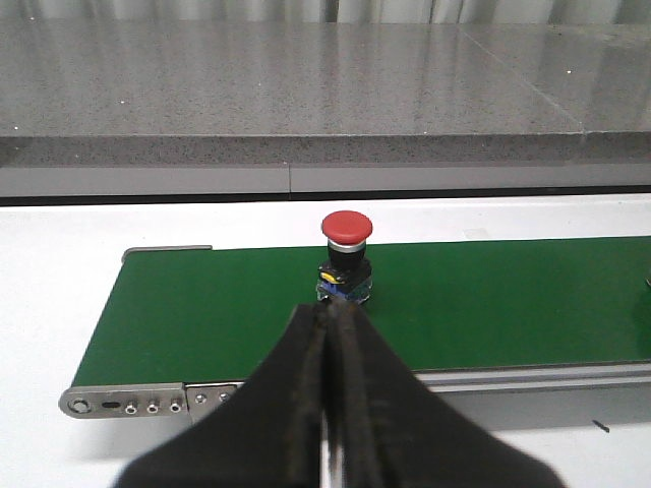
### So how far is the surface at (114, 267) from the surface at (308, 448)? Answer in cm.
About 52.8 cm

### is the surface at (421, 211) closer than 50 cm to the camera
No

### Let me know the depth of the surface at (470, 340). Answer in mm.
About 372 mm

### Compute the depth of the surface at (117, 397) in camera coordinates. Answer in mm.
About 330 mm

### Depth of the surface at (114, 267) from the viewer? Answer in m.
About 0.541 m

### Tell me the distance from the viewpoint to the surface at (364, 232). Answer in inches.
About 13.9 in

